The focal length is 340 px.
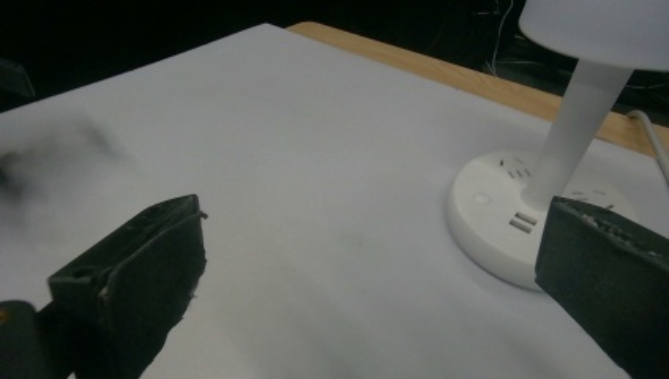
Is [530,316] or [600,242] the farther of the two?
[530,316]

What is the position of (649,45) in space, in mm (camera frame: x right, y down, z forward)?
(120, -55, 130)

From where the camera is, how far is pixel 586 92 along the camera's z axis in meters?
0.176

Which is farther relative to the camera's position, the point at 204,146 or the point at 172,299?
the point at 204,146

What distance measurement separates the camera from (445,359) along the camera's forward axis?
0.193 meters

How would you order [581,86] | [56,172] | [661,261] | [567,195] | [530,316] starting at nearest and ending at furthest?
[661,261]
[581,86]
[530,316]
[567,195]
[56,172]

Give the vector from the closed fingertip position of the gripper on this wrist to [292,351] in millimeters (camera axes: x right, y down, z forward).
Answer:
(-33, 89, 90)

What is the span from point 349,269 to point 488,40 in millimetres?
1849

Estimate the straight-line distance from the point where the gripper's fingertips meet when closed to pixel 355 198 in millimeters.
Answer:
178

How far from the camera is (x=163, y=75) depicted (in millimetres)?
491

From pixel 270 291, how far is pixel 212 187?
126 millimetres

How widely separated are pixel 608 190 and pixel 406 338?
178 mm

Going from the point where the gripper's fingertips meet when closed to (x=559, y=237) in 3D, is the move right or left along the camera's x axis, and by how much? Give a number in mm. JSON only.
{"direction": "right", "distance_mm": 44}

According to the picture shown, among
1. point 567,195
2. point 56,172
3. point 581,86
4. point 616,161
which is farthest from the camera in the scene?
point 56,172

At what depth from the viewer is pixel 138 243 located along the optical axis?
6.5 cm

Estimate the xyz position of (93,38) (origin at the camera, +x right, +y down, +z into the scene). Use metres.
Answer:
(-0.390, -0.244, 0.553)

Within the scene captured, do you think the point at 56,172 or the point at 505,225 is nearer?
the point at 505,225

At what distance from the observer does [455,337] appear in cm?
20.2

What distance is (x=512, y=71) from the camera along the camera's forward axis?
1.632 m

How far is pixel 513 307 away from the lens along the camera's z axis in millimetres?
213

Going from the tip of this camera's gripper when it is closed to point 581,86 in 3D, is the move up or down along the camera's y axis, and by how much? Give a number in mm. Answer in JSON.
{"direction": "up", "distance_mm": 60}

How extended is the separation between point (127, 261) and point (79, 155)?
1.250ft

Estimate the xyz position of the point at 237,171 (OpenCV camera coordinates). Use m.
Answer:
(-0.091, -0.017, 0.325)

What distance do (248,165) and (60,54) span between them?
0.431 metres

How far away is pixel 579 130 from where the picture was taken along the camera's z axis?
0.620ft

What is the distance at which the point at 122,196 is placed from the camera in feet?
1.013

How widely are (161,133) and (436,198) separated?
30.1 centimetres
